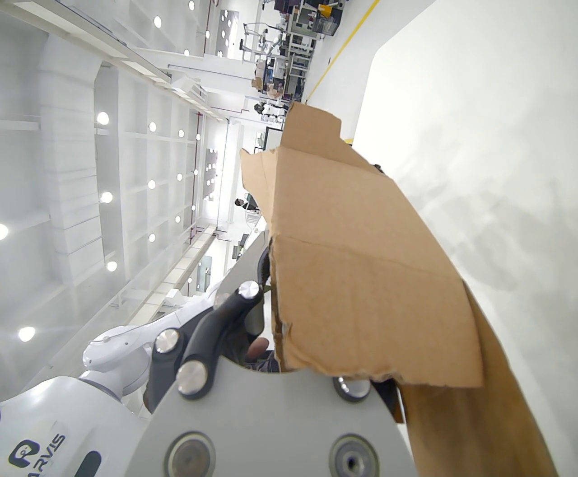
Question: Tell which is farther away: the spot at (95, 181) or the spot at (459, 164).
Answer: the spot at (95, 181)

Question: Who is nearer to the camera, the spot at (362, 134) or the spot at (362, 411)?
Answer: the spot at (362, 411)

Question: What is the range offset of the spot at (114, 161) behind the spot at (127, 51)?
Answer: 2.7 ft

